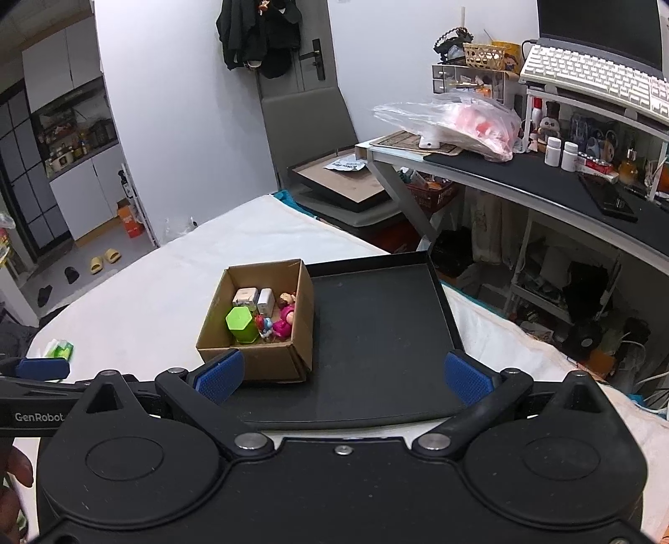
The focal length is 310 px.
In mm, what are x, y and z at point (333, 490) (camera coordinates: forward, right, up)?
(44, -2, -36)

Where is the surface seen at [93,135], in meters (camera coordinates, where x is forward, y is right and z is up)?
(2.053, -2.438, 1.366)

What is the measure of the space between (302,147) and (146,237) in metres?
1.61

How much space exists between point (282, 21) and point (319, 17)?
210mm

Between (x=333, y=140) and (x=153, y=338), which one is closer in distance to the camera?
(x=153, y=338)

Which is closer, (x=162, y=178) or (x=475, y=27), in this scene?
(x=475, y=27)

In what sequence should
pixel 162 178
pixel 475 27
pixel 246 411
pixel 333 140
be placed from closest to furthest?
pixel 246 411 < pixel 475 27 < pixel 333 140 < pixel 162 178

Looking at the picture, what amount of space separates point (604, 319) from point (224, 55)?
6.379 ft

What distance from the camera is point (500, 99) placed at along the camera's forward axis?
0.61m

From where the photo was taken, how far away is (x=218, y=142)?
1683 millimetres

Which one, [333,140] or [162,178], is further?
[162,178]

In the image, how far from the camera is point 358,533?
0.113ft

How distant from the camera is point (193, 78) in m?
1.38

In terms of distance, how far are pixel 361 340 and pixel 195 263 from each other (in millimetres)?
525

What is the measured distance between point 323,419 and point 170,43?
1.94m

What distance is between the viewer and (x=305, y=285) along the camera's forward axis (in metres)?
0.54

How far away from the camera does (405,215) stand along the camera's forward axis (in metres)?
0.90

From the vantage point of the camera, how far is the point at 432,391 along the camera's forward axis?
43.1 cm

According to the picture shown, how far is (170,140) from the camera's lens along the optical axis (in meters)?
1.48

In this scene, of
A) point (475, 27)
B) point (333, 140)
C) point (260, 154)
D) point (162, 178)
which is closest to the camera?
point (475, 27)

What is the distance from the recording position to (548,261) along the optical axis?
0.80 metres

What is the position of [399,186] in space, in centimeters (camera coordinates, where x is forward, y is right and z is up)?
(76.7, 14.3, 23.0)

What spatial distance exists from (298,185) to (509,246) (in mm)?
771
